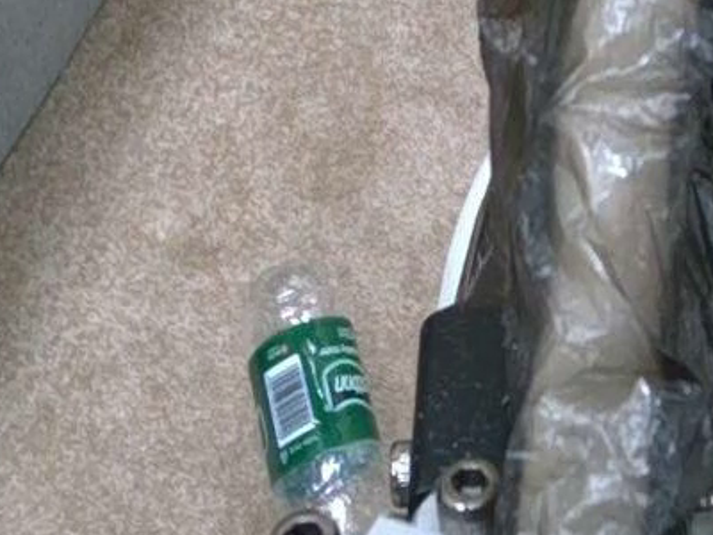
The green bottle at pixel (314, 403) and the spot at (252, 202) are 6in apart.
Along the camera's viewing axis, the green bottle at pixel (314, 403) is 17in out.
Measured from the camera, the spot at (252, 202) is 21in away.
